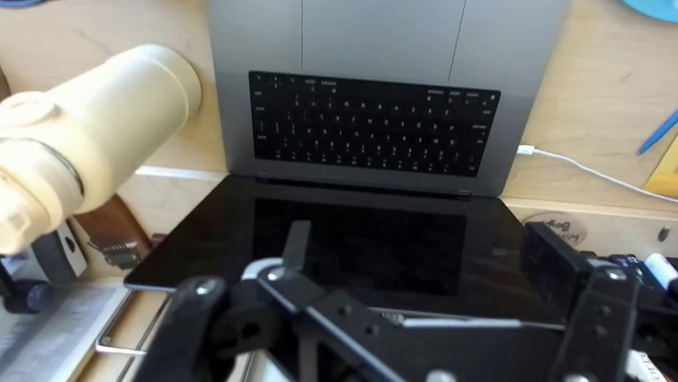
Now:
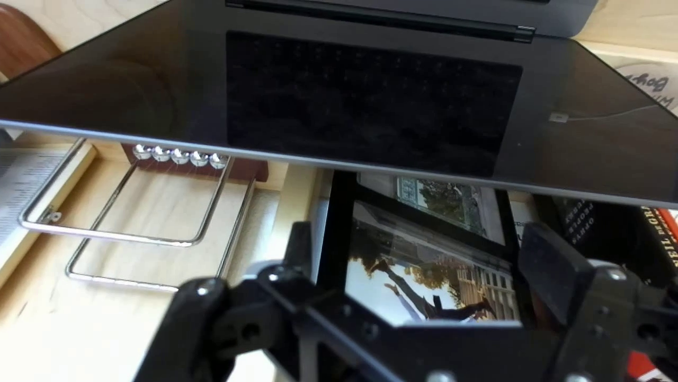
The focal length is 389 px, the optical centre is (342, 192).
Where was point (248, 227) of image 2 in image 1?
hidden
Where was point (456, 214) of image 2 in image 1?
hidden
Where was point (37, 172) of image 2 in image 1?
[89, 303]
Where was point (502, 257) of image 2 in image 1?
hidden
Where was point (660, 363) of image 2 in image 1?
on the gripper
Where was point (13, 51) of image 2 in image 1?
[97, 213]
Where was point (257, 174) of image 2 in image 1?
hidden
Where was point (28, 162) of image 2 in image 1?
[82, 294]
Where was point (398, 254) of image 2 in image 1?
hidden
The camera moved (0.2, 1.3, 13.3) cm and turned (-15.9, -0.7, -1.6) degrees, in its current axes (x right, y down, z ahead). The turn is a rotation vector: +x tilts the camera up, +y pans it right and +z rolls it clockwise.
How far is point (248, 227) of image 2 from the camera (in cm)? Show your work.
In image 1: hidden, so can't triangulate
Estimated depth ≈ 47.7 cm
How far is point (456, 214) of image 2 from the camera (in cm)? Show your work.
In image 1: hidden, so can't triangulate
Estimated depth ≈ 36.3 cm
